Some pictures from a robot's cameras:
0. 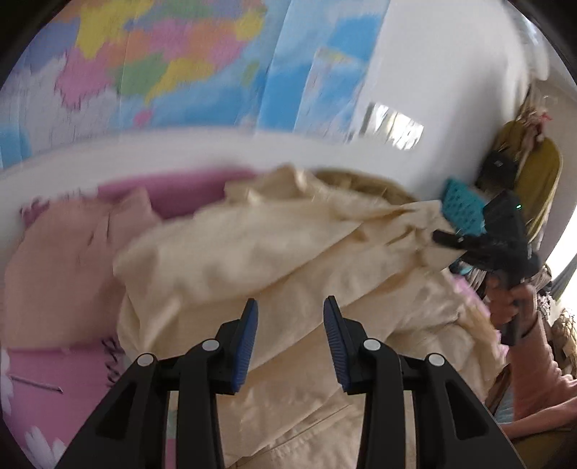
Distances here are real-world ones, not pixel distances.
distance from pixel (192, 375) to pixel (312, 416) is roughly 15.0 centimetres
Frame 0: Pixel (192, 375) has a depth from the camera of 5.9 centimetres.
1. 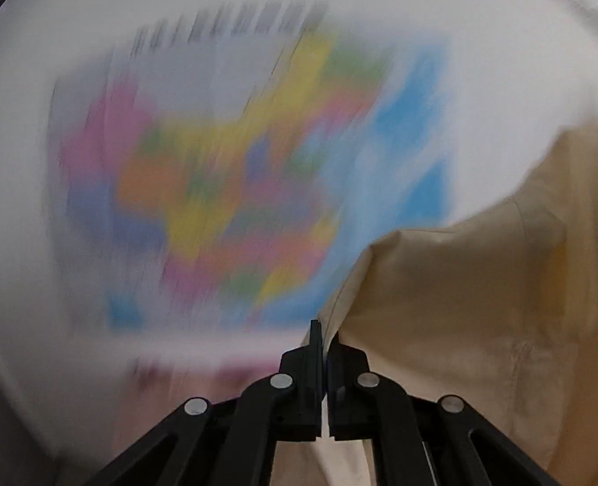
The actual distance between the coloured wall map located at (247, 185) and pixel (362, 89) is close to 27.2 centimetres.
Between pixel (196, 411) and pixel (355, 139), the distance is 47.0 centimetres.
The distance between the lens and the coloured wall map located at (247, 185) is 46.1 centimetres.
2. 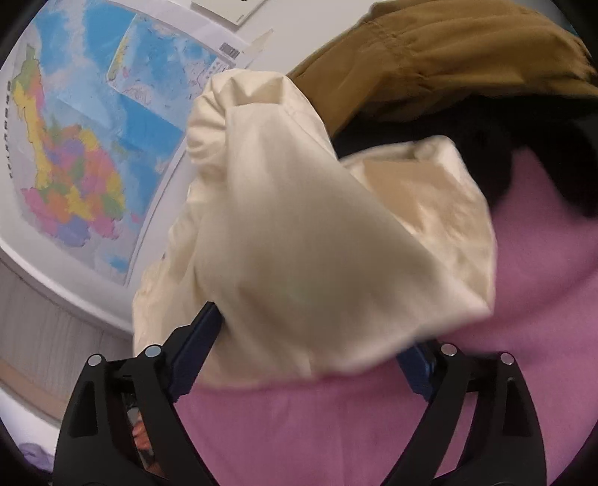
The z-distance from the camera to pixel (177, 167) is 35.8 centimetres.
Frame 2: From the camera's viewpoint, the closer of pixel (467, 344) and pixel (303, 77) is pixel (467, 344).
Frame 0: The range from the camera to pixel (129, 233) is 23.6 centimetres.
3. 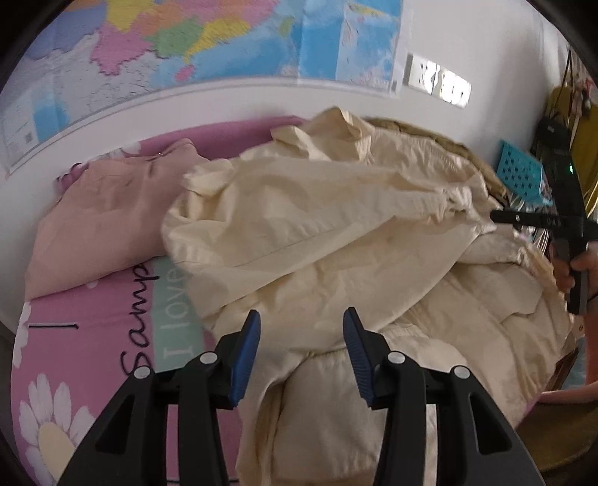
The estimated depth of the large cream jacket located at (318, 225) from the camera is 18.2 centimetres.
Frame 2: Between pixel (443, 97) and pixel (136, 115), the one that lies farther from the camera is pixel (136, 115).
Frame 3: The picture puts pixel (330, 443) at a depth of 8.0 centimetres.
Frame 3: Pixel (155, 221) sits 19.7 centimetres from the camera.
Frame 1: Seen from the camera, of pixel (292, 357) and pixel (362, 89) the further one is pixel (362, 89).
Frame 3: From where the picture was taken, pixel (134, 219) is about 18.9 centimetres away.
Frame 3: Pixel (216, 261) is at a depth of 16.4 centimetres.
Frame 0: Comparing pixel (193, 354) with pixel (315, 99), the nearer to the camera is pixel (193, 354).
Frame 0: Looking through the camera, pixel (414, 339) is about 24.7 centimetres away.
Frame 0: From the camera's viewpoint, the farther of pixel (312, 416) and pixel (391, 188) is pixel (391, 188).
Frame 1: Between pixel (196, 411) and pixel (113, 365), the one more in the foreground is pixel (196, 411).
